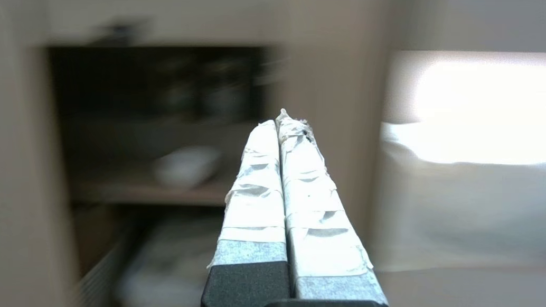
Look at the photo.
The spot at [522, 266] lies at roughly 700 millimetres from the camera.
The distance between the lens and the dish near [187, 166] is 818 millimetres.
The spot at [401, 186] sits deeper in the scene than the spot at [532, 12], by 136 millimetres.
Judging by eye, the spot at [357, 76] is 571 millimetres from the camera.
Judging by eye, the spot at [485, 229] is 692 millimetres from the camera.
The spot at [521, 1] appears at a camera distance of 534 millimetres.
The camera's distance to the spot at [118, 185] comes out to 758 millimetres.
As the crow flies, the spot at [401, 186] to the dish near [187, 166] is 480 millimetres.
